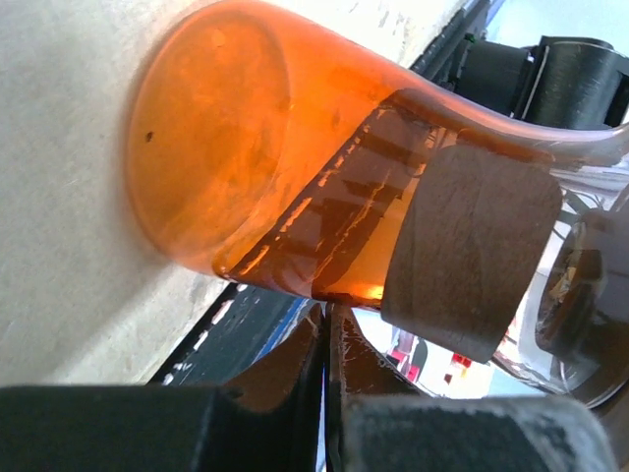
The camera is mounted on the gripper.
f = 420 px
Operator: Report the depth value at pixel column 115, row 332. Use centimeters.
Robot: 14.0
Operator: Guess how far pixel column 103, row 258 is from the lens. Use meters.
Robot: 0.125
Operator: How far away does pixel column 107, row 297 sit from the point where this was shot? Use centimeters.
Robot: 13.2
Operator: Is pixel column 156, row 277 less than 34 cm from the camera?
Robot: Yes.
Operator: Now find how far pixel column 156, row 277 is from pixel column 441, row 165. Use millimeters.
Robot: 102
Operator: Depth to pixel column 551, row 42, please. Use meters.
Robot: 0.325
